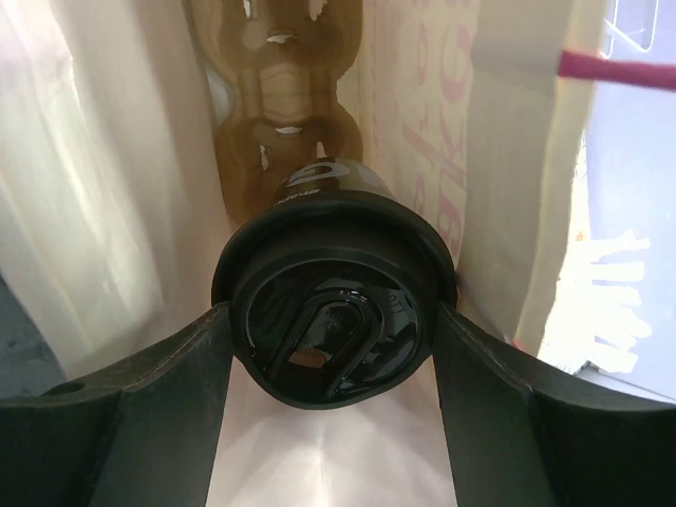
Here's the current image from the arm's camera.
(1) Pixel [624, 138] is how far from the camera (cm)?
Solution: 61.5 centimeters.
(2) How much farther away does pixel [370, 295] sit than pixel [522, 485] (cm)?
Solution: 6.1 centimeters.
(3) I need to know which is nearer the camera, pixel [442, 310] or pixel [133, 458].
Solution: Pixel [133, 458].
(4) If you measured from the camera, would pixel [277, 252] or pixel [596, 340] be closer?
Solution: Pixel [277, 252].
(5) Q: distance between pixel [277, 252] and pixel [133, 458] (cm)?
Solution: 7.0 centimeters.
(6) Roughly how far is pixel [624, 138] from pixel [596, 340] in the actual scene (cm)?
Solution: 38.2 centimeters.
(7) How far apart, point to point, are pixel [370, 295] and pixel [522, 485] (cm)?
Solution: 7.1 centimeters.
